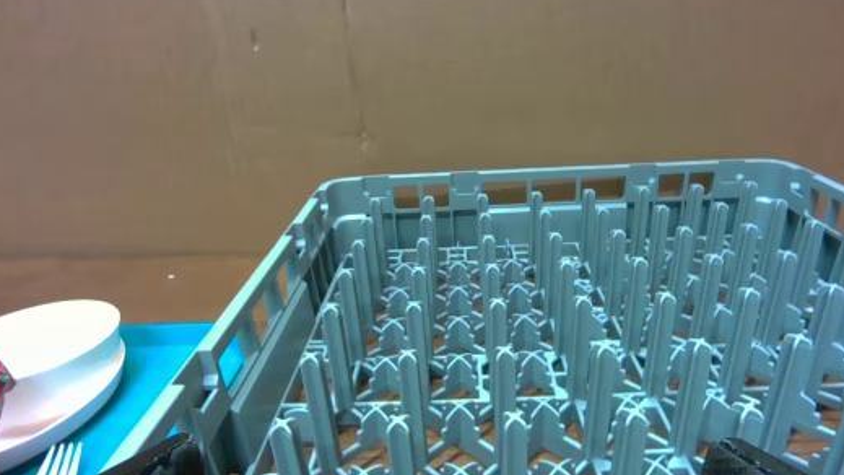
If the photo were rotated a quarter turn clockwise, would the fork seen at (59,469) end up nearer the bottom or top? Top
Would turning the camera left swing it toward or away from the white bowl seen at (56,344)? Toward
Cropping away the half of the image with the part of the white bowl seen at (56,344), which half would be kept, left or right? Right
